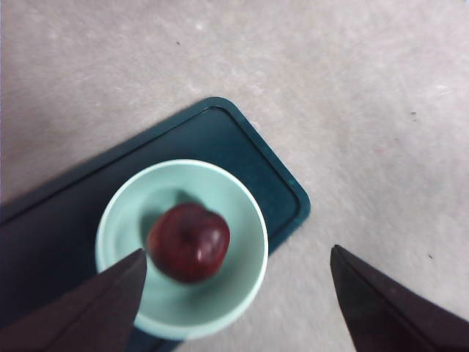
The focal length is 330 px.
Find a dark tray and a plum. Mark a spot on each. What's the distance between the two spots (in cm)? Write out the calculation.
Dark tray: at (252, 158), depth ≈ 34.7 cm
Plum: at (188, 243), depth ≈ 24.0 cm
Offset across the image ≈ 8.4 cm
Depth offset = 34.7 - 24.0 = 10.7 cm
Total distance = √(offset across the image² + depth offset²) = √(8.4² + 10.7²) = 13.6 cm
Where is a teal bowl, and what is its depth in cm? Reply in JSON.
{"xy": [245, 275], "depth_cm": 25.7}
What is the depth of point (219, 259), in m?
0.248
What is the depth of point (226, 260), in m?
0.281
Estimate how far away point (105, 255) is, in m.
0.219
